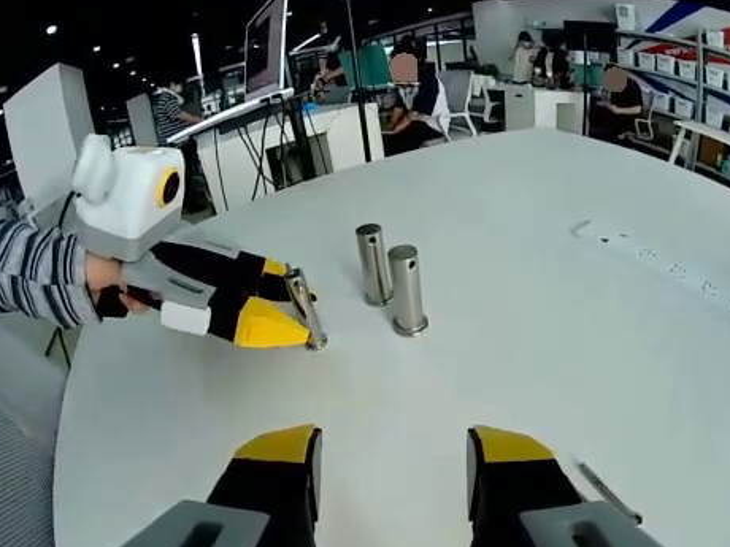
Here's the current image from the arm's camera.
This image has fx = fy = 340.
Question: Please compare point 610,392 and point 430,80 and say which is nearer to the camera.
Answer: point 610,392

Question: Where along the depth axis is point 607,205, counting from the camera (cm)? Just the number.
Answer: 37.4

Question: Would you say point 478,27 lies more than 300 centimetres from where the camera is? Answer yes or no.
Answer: yes

